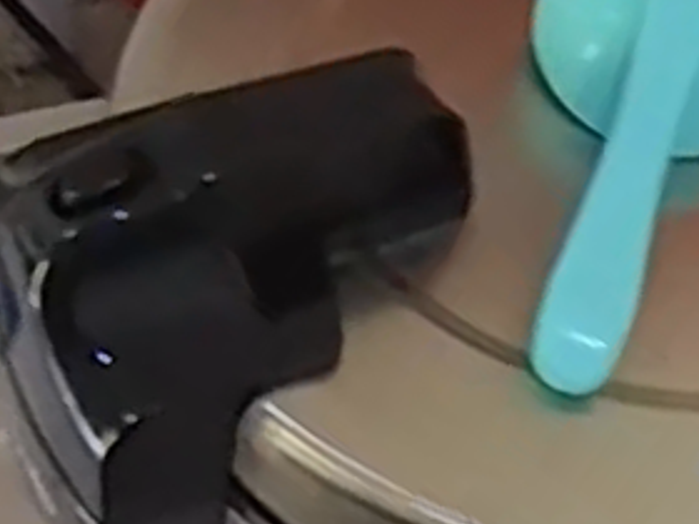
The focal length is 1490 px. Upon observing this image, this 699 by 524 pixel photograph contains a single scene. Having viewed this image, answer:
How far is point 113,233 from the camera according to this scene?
42.7 cm

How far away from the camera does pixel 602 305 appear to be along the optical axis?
450mm

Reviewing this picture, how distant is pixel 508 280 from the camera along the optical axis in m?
0.516

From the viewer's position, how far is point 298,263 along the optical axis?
1.507ft

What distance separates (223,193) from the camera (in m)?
0.431

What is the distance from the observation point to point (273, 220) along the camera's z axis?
0.447 m

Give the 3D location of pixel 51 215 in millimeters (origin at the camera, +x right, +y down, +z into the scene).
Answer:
(-86, -13, 427)

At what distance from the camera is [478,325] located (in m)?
0.509

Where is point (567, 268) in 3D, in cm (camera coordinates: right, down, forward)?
(6.6, 0.2, 44.9)

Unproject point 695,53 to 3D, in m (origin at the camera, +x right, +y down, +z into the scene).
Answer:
(0.109, -0.066, 0.468)

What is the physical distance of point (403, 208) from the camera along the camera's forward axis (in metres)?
0.479

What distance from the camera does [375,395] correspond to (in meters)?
0.568

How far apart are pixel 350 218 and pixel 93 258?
8.5cm
